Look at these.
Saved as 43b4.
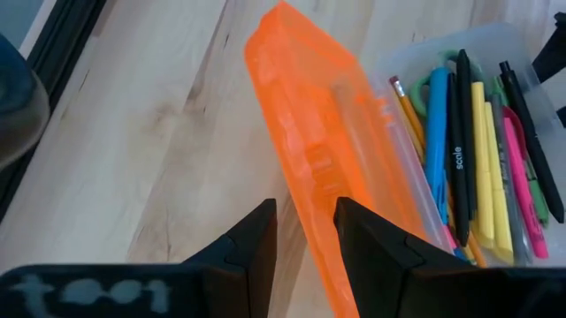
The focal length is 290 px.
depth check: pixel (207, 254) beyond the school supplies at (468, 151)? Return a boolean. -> false
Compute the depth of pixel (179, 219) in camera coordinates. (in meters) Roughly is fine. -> about 0.22 meters
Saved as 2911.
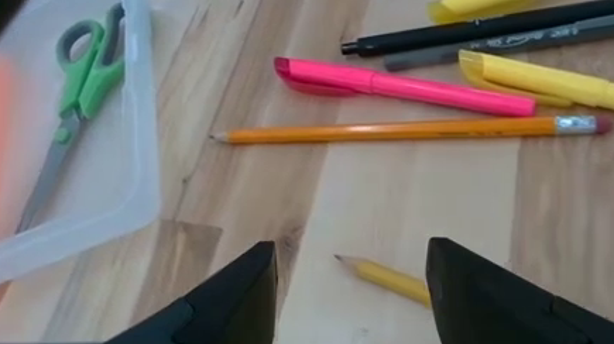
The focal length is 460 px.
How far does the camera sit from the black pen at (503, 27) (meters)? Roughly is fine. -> about 0.22 meters
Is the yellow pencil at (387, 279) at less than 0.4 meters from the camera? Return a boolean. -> true
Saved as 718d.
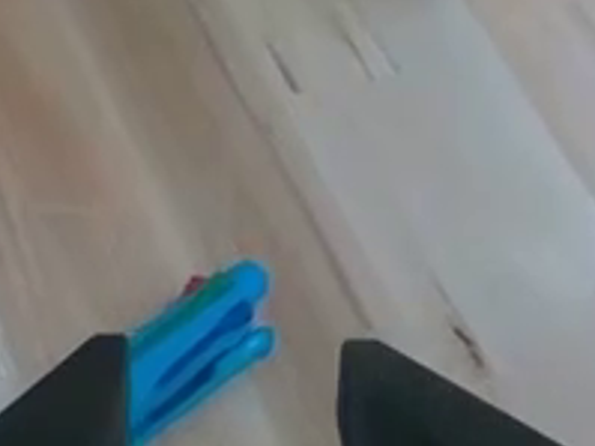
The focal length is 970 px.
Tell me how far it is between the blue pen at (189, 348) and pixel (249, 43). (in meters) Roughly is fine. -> about 0.09 meters
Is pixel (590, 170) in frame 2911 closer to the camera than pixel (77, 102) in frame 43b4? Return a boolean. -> true
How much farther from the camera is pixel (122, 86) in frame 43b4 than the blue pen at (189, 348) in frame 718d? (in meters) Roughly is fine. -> 0.06 meters
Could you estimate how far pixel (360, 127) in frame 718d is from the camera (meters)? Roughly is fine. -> about 0.24 meters
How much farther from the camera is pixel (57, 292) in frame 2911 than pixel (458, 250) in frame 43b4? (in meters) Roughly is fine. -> 0.04 meters
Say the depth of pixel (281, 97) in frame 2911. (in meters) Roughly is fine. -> about 0.26 meters
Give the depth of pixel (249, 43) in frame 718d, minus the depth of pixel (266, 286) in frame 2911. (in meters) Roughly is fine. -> 0.15 meters
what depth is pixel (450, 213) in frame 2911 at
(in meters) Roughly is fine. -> about 0.19 meters
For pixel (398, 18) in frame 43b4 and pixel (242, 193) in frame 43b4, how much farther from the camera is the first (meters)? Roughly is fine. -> about 0.04 meters
